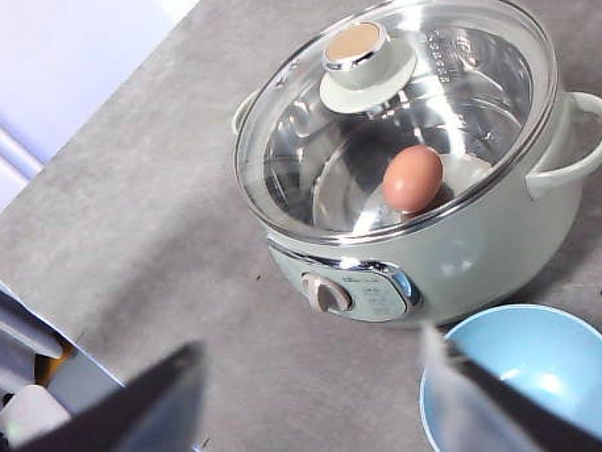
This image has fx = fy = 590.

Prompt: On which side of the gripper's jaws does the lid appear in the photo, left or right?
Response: right

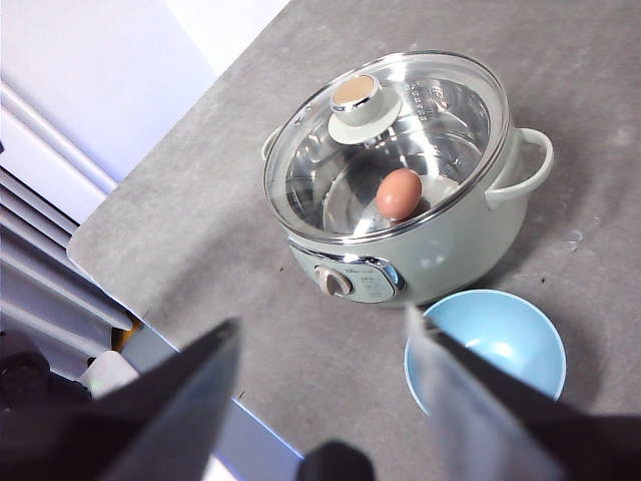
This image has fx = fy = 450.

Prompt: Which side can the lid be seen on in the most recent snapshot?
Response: right

